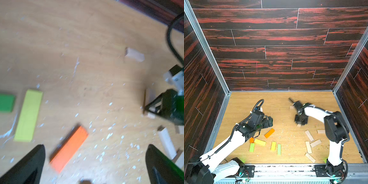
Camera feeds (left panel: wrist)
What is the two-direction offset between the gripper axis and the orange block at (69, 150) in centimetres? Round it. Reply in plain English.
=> 5 centimeters to the left and 12 centimeters down in the tool frame.
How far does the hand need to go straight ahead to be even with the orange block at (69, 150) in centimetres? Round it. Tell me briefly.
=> About 9 centimeters along the axis.
